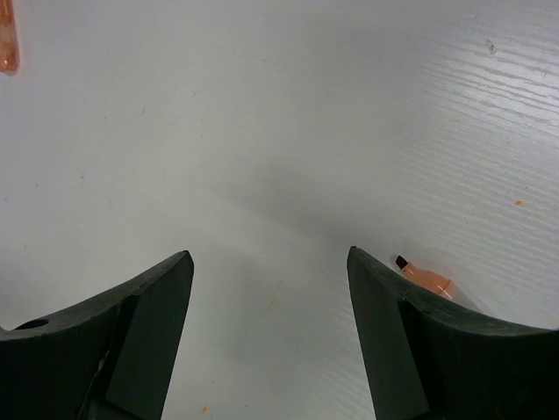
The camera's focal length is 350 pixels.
<question>please estimate depth for the point at (x=419, y=252)
(Unit: centimetres) Answer in a sentence.</question>
<answer>Measured from the camera, the point at (x=419, y=252) is 18.4 centimetres away.</answer>
<question>What's the range from the camera to the black-tipped orange pen near (x=425, y=278)? (Unit: centimetres) Answer in a sentence.</question>
<answer>Seen from the camera, the black-tipped orange pen near (x=425, y=278) lies at a depth of 18.2 centimetres.</answer>
<question>Compute the depth of the point at (x=314, y=67) in camera coordinates. (Unit: centimetres) Answer in a sentence.</question>
<answer>The distance from the camera to the point at (x=314, y=67) is 19.6 centimetres.</answer>
<question>Is the camera more than 7.9 centimetres away from the point at (x=456, y=208)?</question>
<answer>yes</answer>
<question>What is the true 3D distance from the black-tipped orange pen near (x=425, y=278) to the point at (x=75, y=400)? (Unit: centimetres) Reply in plain English.</question>
<answer>Straight-line distance, the black-tipped orange pen near (x=425, y=278) to the point at (x=75, y=400): 16.4 centimetres.</answer>
<question>Need depth of the point at (x=223, y=169) from the camera. (Unit: centimetres) Answer in a sentence.</question>
<answer>The range from the camera to the point at (x=223, y=169) is 22.8 centimetres.</answer>
<question>Please report the distance between the lens and the point at (x=59, y=320). (Unit: centimetres) Answer in a sentence.</question>
<answer>The distance from the camera to the point at (x=59, y=320) is 7.7 centimetres.</answer>
